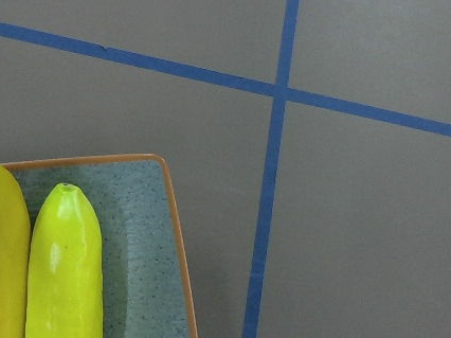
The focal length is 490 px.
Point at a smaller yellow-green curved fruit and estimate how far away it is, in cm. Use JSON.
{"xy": [62, 326], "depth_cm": 24.8}
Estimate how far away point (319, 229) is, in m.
0.361
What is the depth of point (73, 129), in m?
0.341
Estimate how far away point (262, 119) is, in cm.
36.8
